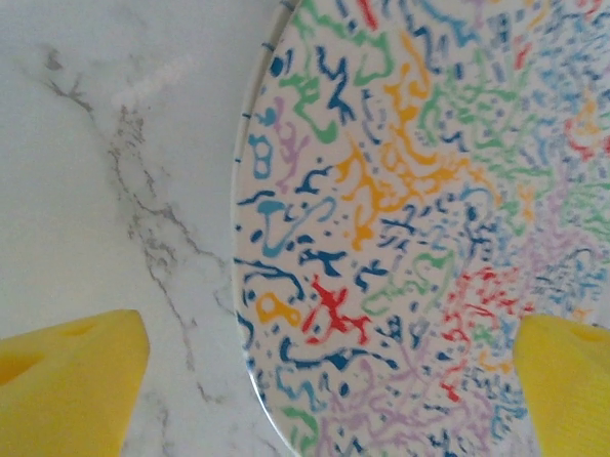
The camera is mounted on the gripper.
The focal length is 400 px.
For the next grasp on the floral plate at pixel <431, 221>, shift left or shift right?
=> Right.
